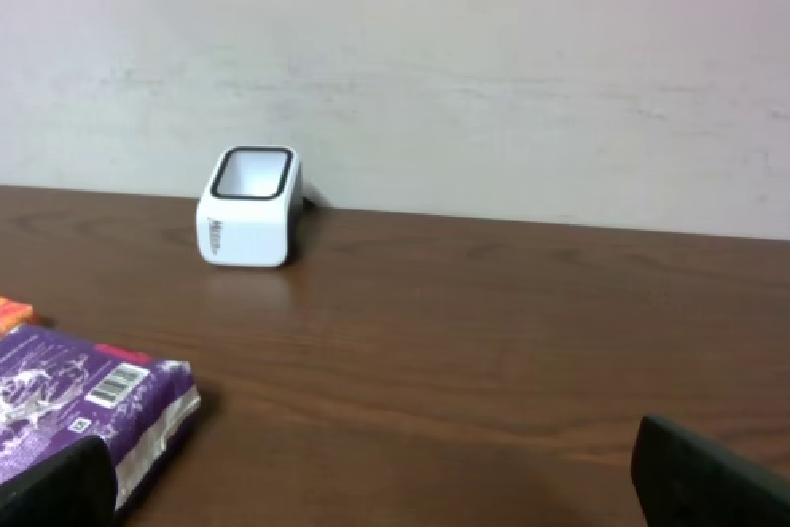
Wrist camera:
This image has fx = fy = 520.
How much more must the gripper move forward for its fingers to be level with the purple packet in centimeters? around 14.6 centimetres
Is the barcode positioned to the left or right of the gripper in this frame? left
Ignoring left-right and up-down, how far ahead of the fingers along the tool axis is the barcode in centimeters? around 16.2 centimetres
What's the left-right separation from the fingertips to the purple packet in centimeters? 16.0 centimetres to the left
